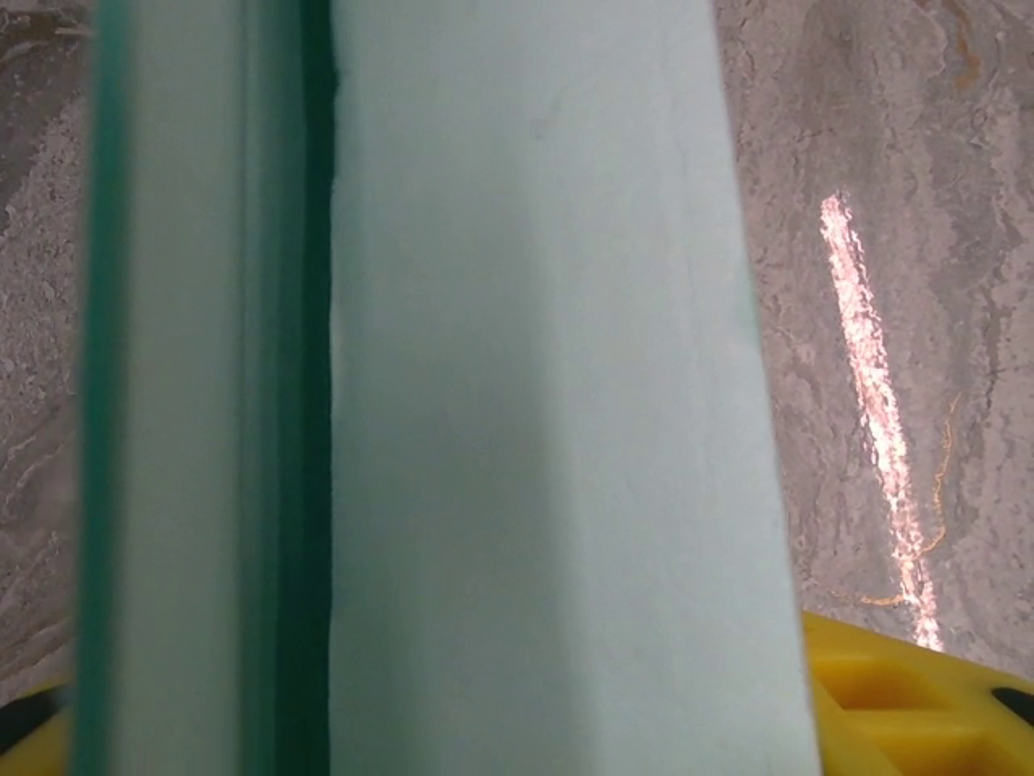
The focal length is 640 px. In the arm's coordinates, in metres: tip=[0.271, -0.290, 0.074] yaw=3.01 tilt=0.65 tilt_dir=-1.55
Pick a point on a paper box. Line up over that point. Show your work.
Paper box: at (533, 406)
Going straight down, the gripper lands at: (533, 627)
Gap right in the picture ~ 0.006 m
Gap up in the picture ~ 0.025 m
Picture right, in the arm's axes = (cos(yaw), sin(yaw)) = (cos(3.01), sin(3.01)) = (-0.991, 0.131)
Picture up, in the arm's axes = (-sin(yaw), cos(yaw)) = (-0.131, -0.991)
Move = gap right * picture right + gap up * picture up = 0.006 * (-0.991, 0.131) + 0.025 * (-0.131, -0.991) = (-0.009, -0.024) m
New position = tip + move = (0.271, -0.290) + (-0.009, -0.024) = (0.262, -0.314) m
Length of the move = sqrt((-0.009)**2 + (-0.024)**2) = 0.026 m
Lined up already (within 0.02 m)? 0.026 >= 0.02, so no
